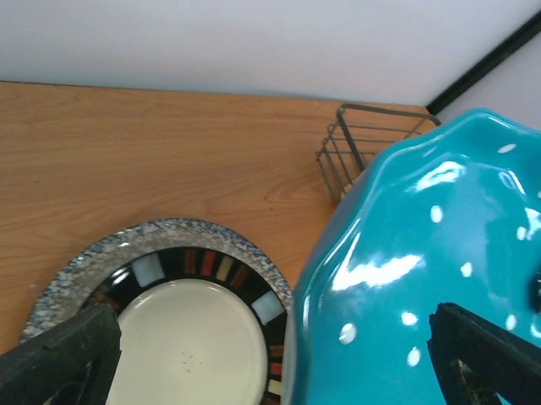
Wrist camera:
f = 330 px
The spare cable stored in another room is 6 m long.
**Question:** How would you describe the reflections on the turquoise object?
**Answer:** Bright, glossy highlights

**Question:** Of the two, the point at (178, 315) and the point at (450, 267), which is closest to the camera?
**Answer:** The point at (450, 267)

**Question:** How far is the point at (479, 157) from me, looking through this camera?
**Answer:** Approximately 14.3 cm

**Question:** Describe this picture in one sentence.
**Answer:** A gripper's dark fingers are seen over a wooden surface holding stacked round dishware, a shiny turquoise item with white spots, and a wire basket or rack.

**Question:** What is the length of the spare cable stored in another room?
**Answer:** 6 m

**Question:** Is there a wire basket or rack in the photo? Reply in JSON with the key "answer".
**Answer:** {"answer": "yes"}

